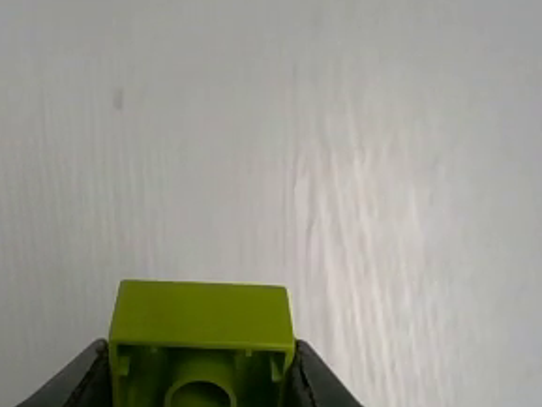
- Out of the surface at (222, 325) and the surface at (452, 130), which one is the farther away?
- The farther one is the surface at (452, 130).
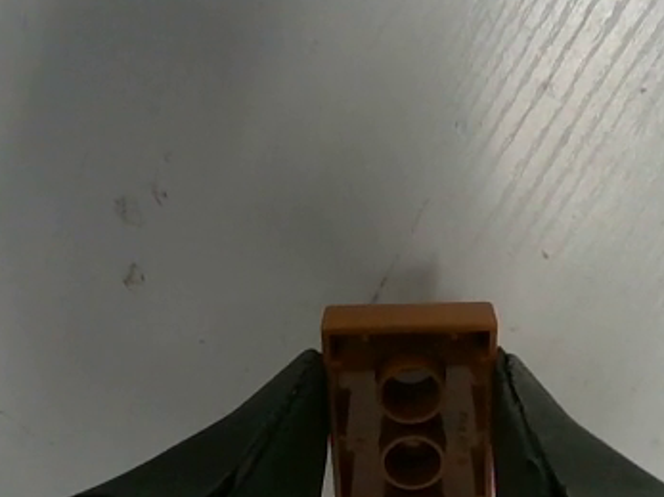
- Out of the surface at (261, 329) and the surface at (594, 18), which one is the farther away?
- The farther one is the surface at (261, 329).
